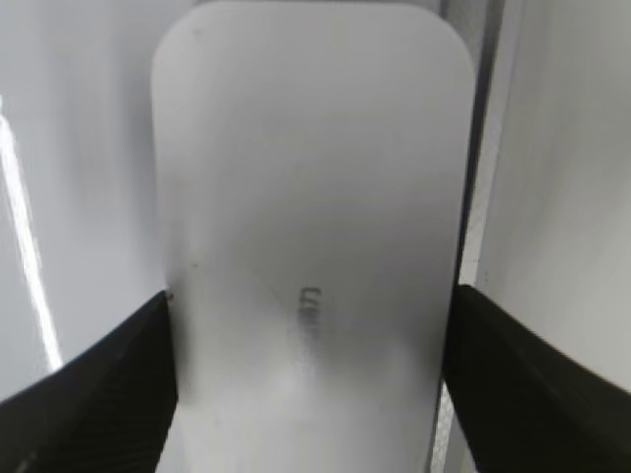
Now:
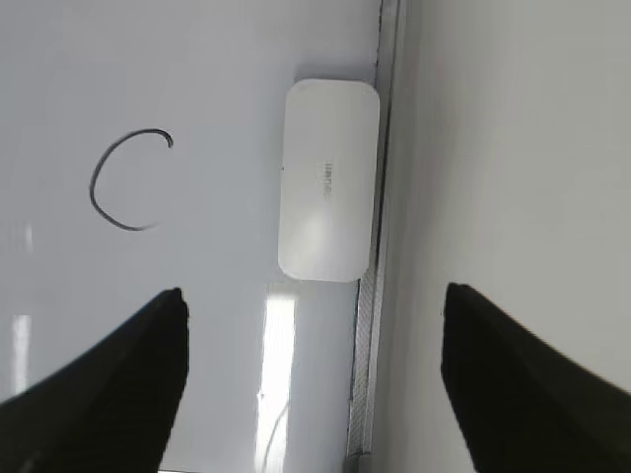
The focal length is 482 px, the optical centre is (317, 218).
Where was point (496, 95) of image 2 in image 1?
out of view
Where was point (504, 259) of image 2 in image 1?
out of view
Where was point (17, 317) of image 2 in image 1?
out of view
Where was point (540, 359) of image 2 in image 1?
on the gripper
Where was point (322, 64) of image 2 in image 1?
out of view
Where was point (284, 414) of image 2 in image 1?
out of view
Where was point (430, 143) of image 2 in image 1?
[560, 159]
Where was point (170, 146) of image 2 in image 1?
out of view
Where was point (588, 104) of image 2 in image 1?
out of view
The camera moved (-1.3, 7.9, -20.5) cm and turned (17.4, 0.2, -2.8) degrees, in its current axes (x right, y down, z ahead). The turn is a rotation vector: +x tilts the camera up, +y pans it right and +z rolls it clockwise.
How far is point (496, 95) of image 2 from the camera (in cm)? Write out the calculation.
Match in image 1: out of view, so can't triangulate
Estimated depth ≈ 33.0 cm
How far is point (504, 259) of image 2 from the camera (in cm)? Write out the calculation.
Match in image 1: out of view, so can't triangulate
Estimated depth ≈ 33.9 cm
